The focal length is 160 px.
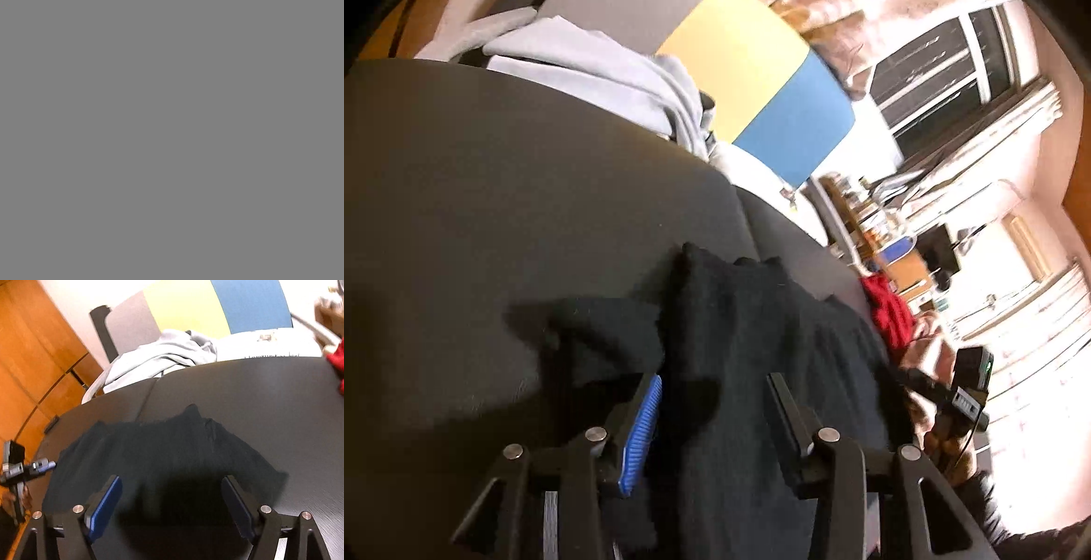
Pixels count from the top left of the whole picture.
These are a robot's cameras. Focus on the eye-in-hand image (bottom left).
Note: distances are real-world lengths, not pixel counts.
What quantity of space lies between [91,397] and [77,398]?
54.8 cm

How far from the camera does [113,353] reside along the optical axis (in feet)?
3.59

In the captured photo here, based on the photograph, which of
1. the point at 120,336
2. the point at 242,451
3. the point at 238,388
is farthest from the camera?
the point at 120,336

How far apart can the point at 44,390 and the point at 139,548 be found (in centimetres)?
130.8

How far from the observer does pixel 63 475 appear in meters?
0.29

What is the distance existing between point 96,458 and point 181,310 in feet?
2.69

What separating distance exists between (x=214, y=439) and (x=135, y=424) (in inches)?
6.33

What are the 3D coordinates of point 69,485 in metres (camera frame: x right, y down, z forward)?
(-0.216, 0.133, 0.257)

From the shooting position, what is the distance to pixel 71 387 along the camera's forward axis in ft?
3.77

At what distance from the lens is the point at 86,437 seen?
1.090ft

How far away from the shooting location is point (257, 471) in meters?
0.16

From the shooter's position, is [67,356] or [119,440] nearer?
[119,440]

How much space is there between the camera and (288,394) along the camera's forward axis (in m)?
0.21

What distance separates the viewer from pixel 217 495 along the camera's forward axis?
15.6 centimetres

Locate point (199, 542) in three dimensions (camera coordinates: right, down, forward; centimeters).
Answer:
(3.0, 12.8, 12.6)

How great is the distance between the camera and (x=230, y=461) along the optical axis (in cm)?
18.1

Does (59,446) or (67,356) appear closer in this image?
(59,446)

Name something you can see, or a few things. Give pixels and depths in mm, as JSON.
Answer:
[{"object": "black garment", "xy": [172, 456], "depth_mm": 218}, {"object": "chair", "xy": [212, 304], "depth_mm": 627}, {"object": "pale grey garment", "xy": [161, 357], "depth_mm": 688}, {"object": "dark table", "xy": [286, 413], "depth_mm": 189}]
